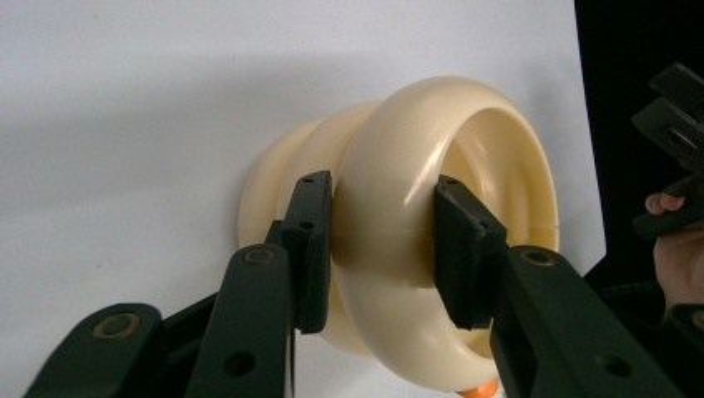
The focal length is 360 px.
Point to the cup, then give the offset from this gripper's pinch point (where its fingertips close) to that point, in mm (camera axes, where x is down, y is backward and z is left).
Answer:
(391,156), offset (-13, 21, 0)

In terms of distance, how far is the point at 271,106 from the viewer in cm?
17.2

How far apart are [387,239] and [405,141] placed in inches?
1.01

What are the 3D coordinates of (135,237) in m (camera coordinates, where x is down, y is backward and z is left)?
(0.015, -0.135, 0.082)

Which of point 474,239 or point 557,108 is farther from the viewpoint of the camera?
point 557,108

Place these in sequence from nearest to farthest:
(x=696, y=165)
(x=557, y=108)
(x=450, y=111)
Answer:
(x=450, y=111) < (x=696, y=165) < (x=557, y=108)

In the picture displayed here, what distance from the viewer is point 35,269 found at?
4.59 inches

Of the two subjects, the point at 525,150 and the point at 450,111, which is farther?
the point at 525,150

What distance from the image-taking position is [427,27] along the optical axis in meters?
0.249

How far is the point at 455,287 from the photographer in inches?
3.07

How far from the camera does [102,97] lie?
0.421ft

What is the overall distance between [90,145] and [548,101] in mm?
406

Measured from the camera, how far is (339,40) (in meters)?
0.199

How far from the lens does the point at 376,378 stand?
8.42 inches

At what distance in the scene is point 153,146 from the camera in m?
0.139

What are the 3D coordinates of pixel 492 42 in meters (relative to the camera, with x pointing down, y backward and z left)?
(-0.134, -0.306, -0.120)

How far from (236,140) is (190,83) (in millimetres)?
29

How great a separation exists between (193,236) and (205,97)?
0.193 ft
